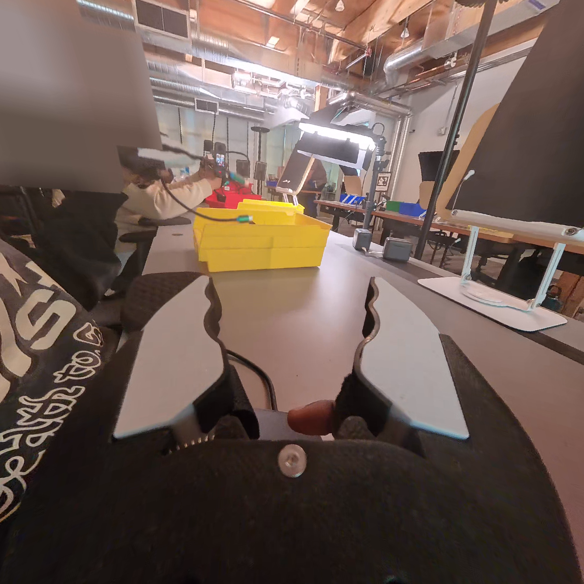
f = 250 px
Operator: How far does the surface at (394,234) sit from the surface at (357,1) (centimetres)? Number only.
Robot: 383.8
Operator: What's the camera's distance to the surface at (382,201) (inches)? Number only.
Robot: 116.2
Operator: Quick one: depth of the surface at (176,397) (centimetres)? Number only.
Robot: 6.6
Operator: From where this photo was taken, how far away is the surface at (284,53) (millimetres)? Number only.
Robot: 4075
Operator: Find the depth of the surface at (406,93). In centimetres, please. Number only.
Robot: 496.9
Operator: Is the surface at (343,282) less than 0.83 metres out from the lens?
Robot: yep
